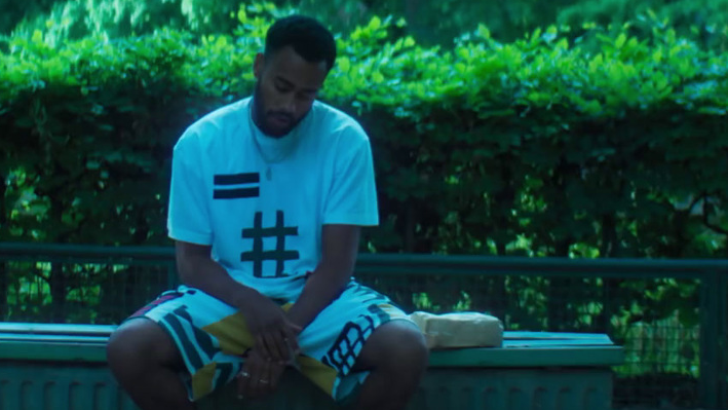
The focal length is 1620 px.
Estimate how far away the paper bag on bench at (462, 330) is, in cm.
525.8
